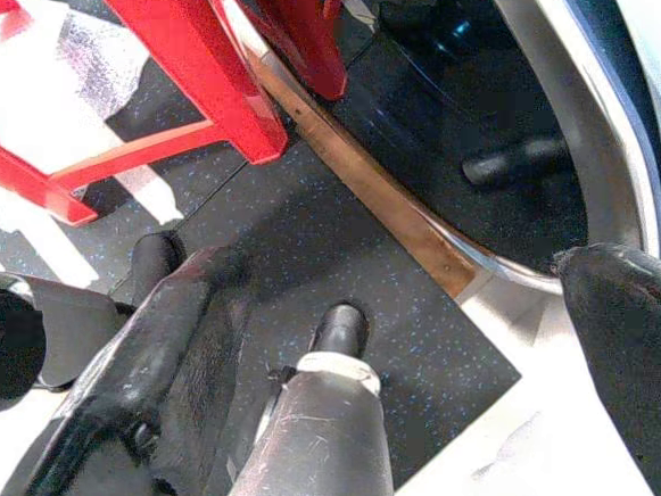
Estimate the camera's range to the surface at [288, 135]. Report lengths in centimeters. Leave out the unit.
68.3
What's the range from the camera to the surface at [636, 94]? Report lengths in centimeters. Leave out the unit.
16.9
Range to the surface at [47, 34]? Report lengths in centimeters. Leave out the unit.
72.7
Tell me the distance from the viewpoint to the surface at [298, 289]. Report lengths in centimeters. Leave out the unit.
68.0
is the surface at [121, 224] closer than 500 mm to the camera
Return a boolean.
False
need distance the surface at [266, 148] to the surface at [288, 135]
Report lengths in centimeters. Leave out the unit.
11.0
